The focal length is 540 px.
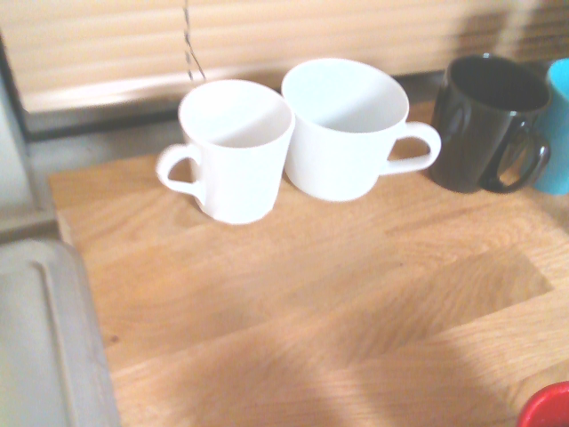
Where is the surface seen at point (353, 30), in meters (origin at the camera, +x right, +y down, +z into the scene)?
(0.069, -0.181, 0.551)

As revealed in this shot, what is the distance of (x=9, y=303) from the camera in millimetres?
350

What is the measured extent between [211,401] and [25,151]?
32.8cm

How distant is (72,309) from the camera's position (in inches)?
13.72

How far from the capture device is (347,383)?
13.39 inches

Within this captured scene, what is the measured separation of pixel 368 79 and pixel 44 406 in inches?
13.08

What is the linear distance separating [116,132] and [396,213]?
31.1 cm

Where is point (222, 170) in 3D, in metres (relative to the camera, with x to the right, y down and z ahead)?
(-0.043, -0.026, 0.368)

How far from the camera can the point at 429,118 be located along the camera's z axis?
0.544m

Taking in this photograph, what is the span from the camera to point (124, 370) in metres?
0.329

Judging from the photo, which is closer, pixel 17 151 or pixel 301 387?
pixel 301 387

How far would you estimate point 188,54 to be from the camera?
0.498 meters

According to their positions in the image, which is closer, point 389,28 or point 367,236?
point 367,236

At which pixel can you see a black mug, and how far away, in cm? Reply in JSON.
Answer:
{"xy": [484, 124], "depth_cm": 41.0}

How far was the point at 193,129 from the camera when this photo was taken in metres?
0.389

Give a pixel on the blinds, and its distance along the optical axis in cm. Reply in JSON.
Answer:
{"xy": [267, 40], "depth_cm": 51.9}

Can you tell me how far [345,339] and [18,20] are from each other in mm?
342

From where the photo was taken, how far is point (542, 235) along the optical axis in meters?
0.450

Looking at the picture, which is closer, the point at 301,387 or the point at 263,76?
the point at 301,387
